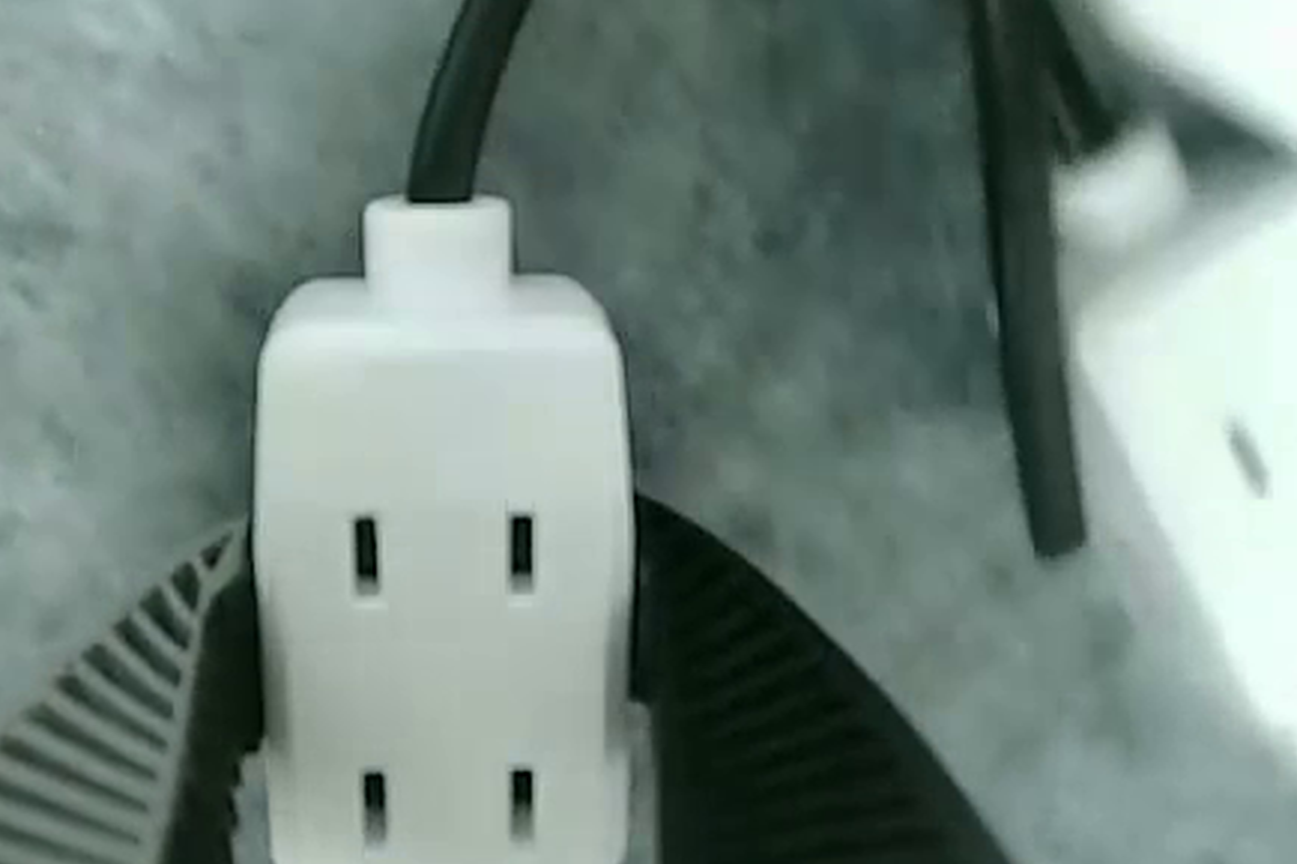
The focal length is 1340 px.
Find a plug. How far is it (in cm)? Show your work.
Position in the image: (443, 479)
Edge pixels: (255, 545), (632, 545)
Span in the image = 632 - 255 = 377 px
True span ≈ 3.0 cm
Depth = focal length × true span / span in the image = 1340 × 3.0 / 377 = 10.7 cm
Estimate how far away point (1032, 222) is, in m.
0.11
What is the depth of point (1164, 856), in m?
0.14
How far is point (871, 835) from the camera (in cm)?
8.0
